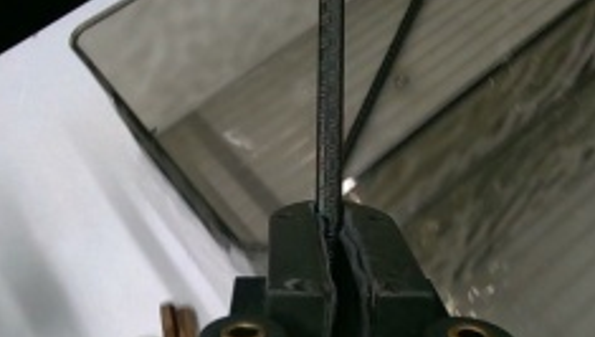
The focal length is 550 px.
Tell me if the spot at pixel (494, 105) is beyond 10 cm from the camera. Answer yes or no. yes
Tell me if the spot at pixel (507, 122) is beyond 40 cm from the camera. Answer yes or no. no
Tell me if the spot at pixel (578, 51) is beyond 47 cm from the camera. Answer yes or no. no
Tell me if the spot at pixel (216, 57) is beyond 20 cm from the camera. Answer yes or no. yes
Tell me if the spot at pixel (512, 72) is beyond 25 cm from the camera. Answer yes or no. no
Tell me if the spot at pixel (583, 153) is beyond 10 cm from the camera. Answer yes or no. yes
